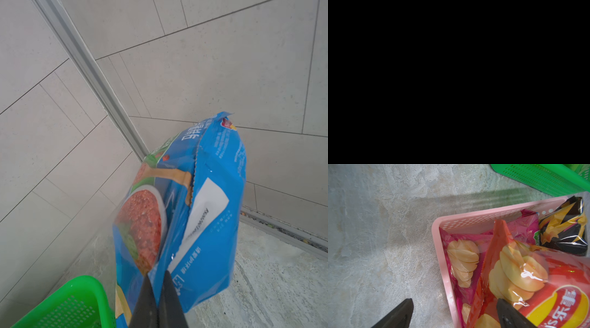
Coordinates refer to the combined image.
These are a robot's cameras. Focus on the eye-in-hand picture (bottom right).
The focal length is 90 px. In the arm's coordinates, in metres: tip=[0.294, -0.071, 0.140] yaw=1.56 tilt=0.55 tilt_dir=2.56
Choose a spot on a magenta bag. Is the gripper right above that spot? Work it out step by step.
Magenta bag: pixel (469, 238)
Going straight down, the gripper lands at: (446, 284)
Offset right in the picture ≈ 0.040 m
Offset up in the picture ≈ 0.067 m
Picture right, in the arm's axes = (cos(yaw), sin(yaw)) = (cos(1.56), sin(1.56)) = (0.011, 1.000)
Picture up, in the arm's axes = (-sin(yaw), cos(yaw)) = (-1.000, 0.011)
Move = offset right × picture right + offset up × picture up = 0.040 × (0.011, 1.000) + 0.067 × (-1.000, 0.011) = (-0.067, 0.041) m
New position = tip + move = (0.294, -0.071) + (-0.067, 0.041) = (0.227, -0.030) m
Length of the move = √((-0.067)² + 0.041²) = 0.079 m
Lined up (within 0.02 m)? 0.079 ≥ 0.02, so no
